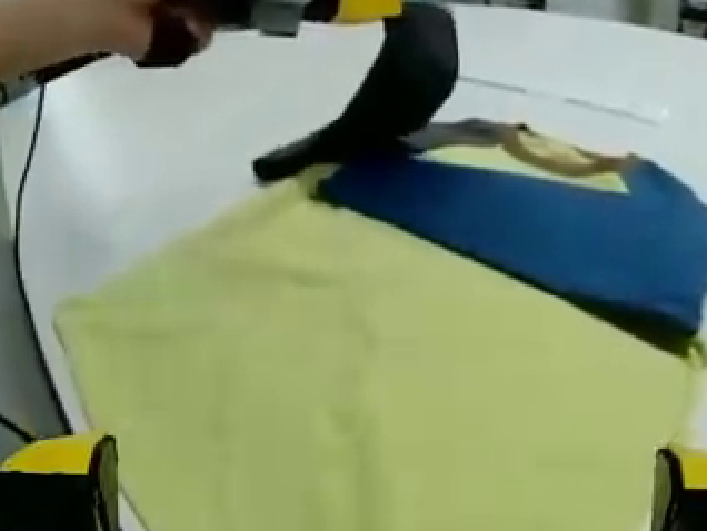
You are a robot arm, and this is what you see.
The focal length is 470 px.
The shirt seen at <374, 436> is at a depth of 20.6 cm.
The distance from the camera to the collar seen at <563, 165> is 36.1 cm.
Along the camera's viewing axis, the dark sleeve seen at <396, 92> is 32.4 cm out.
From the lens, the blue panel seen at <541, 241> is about 28.8 cm away.
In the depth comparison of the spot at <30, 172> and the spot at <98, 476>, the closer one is the spot at <98, 476>.
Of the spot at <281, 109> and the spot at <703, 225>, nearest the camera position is the spot at <703, 225>.
